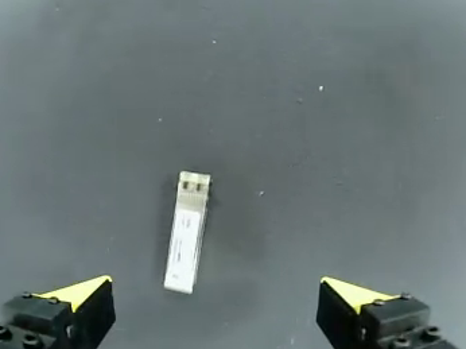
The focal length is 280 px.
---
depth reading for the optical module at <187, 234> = 12.6 centimeters.
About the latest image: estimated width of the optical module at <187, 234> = 1.5 centimeters.
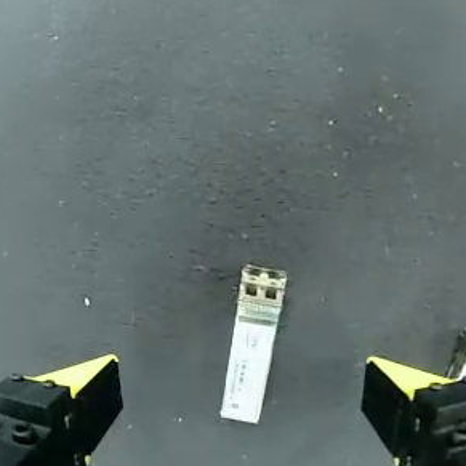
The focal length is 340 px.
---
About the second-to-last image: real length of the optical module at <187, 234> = 5.7 centimeters.
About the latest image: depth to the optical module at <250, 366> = 11.2 centimeters.
